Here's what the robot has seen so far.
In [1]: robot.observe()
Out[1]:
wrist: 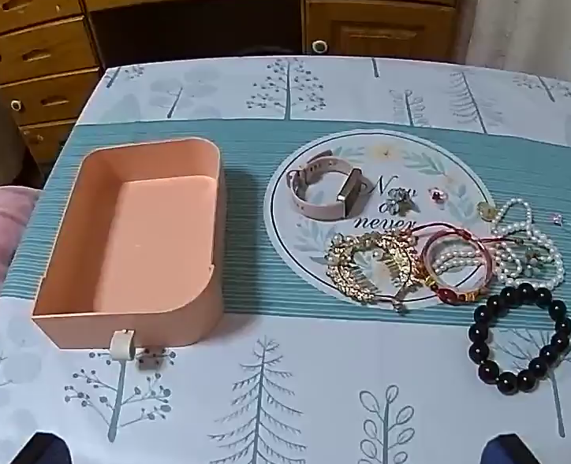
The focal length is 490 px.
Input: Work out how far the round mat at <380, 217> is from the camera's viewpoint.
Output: 40.7 cm
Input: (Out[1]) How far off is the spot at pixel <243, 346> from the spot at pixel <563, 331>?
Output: 24.3 cm
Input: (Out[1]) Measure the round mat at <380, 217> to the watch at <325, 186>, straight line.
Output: 5.9 cm
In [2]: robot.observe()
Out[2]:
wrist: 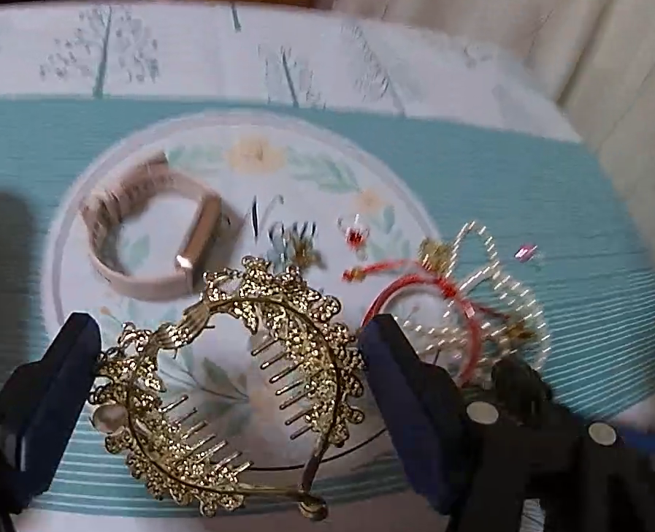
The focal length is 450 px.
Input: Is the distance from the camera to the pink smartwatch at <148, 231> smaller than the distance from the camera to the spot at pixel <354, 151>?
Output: yes
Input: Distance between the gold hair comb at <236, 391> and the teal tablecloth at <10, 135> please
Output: 18.9 cm
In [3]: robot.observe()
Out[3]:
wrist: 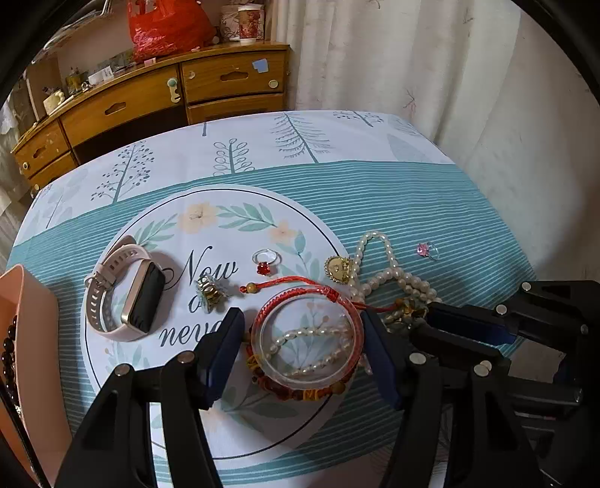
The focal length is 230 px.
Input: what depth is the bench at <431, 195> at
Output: 20.5 cm
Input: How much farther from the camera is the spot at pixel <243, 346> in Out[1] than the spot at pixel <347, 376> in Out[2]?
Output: 21.5 cm
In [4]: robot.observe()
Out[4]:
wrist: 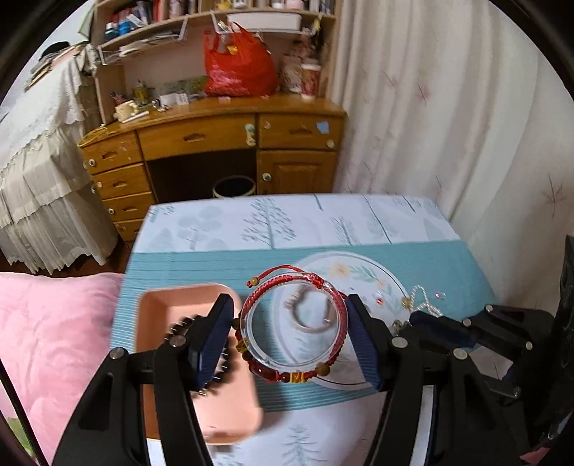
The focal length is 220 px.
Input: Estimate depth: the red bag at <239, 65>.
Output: 63.9 cm
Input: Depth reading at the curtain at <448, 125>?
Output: 37.8 cm
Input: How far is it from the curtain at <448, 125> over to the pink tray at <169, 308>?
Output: 68.5 cm
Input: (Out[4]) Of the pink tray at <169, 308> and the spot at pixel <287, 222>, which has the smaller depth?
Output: the pink tray at <169, 308>
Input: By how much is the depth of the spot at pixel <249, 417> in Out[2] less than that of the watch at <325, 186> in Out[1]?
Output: 26.2 cm
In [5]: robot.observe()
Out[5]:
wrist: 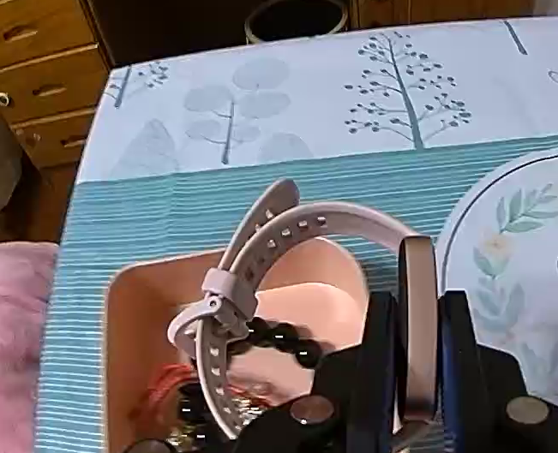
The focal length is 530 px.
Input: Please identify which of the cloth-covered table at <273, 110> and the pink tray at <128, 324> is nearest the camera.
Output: the pink tray
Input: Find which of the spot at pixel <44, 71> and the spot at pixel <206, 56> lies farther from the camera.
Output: the spot at pixel <44, 71>
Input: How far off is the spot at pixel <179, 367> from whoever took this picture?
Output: 25.0 cm
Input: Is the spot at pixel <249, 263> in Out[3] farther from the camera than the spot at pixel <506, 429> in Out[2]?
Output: yes
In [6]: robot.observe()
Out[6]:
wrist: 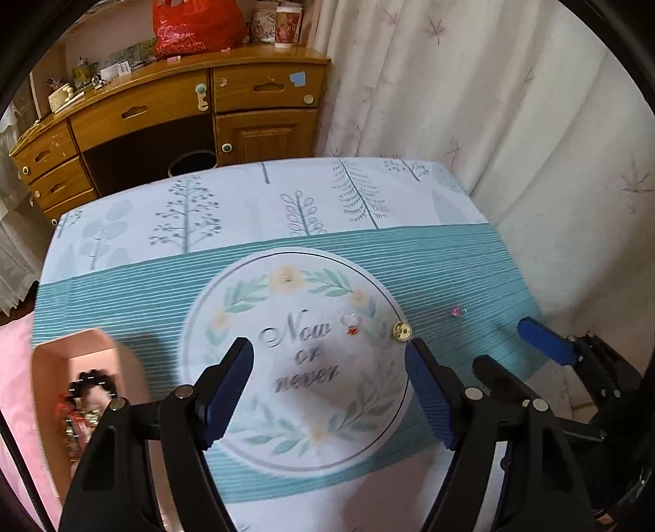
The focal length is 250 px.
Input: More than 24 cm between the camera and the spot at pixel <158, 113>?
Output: yes
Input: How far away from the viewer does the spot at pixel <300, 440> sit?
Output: 16.2 cm
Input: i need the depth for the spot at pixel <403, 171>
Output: 35.7 cm
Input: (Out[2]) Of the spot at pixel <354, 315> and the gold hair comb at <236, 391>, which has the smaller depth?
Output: the gold hair comb at <236, 391>
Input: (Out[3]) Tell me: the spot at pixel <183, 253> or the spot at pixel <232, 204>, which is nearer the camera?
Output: the spot at pixel <183, 253>
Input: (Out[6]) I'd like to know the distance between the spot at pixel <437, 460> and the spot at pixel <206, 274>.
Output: 27.2 cm
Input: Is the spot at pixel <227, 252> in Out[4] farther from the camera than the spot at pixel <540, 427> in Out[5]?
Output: yes
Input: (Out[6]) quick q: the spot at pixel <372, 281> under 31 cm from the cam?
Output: yes
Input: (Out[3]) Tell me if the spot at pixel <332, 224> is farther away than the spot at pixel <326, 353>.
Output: yes
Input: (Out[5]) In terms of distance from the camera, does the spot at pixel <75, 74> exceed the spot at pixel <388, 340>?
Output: yes
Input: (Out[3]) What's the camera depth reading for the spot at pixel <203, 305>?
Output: 12.6 cm
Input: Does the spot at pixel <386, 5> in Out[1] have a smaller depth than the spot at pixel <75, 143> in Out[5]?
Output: yes
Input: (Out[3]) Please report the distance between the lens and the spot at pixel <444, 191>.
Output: 21.4 cm
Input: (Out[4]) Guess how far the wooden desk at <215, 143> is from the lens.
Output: 77.1 cm
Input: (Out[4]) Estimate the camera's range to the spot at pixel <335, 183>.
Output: 99.0 cm
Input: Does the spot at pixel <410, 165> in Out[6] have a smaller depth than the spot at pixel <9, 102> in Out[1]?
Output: yes
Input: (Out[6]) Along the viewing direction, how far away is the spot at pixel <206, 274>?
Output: 21.8 cm
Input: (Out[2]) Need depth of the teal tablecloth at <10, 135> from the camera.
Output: 19.9 cm
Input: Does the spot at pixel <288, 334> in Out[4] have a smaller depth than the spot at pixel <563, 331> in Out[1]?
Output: yes
